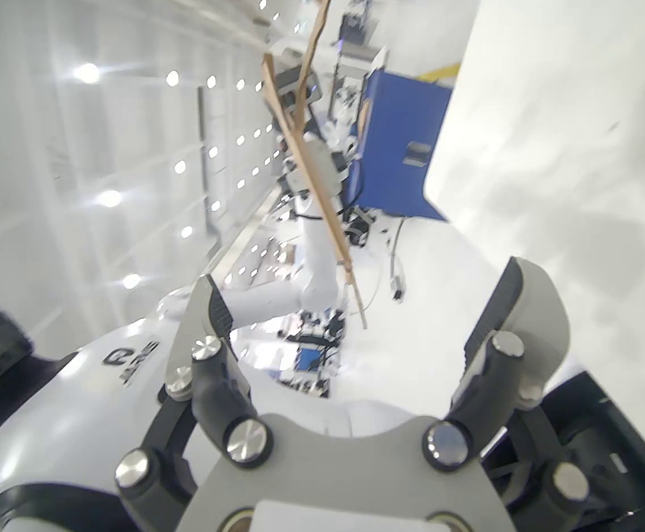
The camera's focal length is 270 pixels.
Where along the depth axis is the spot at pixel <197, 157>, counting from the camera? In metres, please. 5.95
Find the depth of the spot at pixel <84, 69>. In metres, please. 3.52
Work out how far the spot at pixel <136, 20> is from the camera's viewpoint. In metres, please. 4.09
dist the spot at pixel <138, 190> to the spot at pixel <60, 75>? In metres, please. 1.80
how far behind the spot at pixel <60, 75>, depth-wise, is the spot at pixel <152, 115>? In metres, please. 1.44
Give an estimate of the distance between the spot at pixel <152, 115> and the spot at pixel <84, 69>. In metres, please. 1.21
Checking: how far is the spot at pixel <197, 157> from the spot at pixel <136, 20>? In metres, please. 2.43
